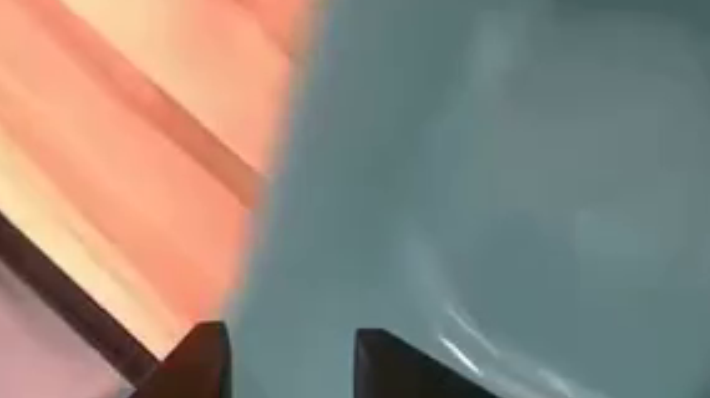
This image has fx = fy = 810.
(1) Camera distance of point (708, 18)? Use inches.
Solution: 7.2 inches
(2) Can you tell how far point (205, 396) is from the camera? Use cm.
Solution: 7.9 centimetres
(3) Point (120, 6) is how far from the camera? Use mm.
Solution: 239 millimetres
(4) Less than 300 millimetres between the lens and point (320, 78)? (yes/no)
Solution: yes
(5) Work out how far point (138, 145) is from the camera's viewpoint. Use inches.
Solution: 10.3 inches
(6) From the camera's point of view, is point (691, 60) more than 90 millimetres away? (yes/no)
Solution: yes
